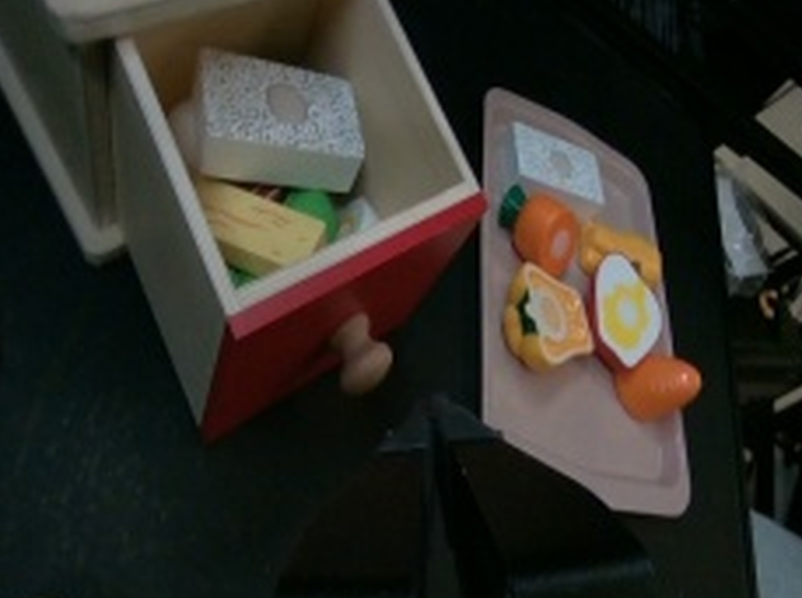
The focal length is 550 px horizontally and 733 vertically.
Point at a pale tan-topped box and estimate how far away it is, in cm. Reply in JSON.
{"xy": [96, 15], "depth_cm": 16.5}
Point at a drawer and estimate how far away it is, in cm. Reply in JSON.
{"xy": [236, 351], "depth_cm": 17.1}
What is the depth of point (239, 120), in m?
0.225
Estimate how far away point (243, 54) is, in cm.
25.3
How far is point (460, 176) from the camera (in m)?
0.225
